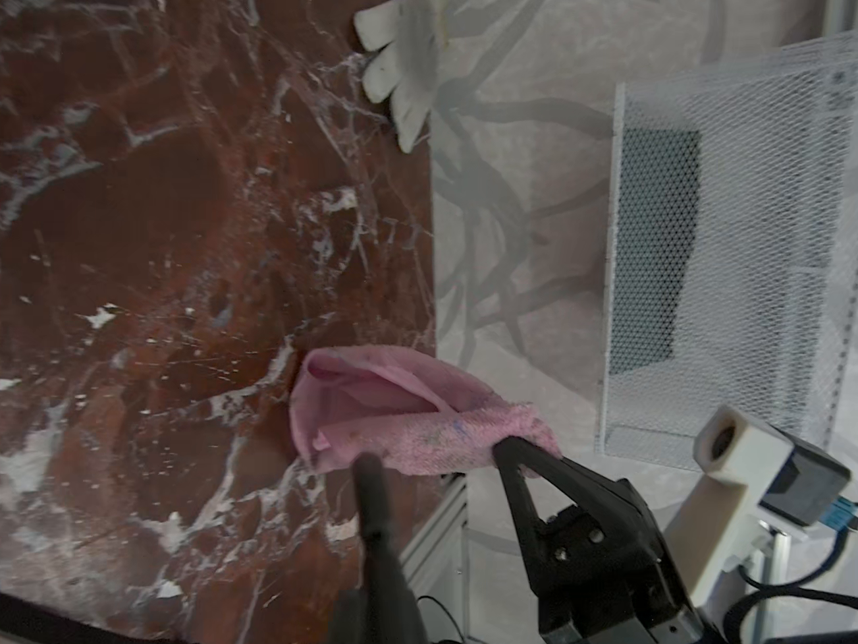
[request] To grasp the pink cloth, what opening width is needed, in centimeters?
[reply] ~6.9 centimetres
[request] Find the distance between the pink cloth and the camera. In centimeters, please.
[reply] ~29.1 centimetres
